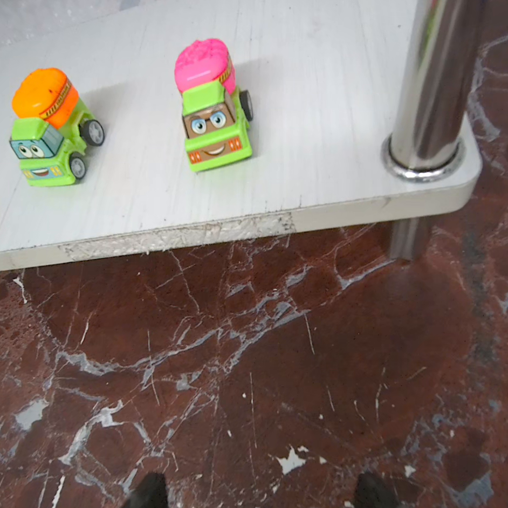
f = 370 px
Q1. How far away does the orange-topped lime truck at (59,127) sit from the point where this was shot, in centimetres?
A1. It's roughly 18.4 centimetres from the lens.

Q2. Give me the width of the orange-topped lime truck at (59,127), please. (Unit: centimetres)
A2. Approximately 4.4 centimetres.

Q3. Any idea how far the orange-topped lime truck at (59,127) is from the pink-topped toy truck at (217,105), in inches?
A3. About 3.5 inches apart.

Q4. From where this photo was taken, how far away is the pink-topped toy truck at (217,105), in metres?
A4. Its depth is about 0.151 metres.

